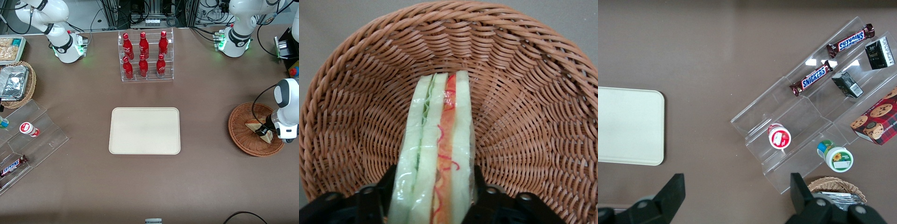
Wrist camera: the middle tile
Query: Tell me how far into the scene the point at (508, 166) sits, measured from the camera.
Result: Around 8 inches.
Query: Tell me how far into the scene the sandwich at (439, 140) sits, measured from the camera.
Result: Around 5 inches.
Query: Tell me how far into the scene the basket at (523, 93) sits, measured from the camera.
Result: Around 7 inches.
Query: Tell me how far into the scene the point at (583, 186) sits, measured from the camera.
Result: Around 7 inches.
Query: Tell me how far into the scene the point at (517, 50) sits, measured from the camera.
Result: Around 6 inches.
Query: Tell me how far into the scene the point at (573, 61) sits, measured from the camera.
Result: Around 5 inches.
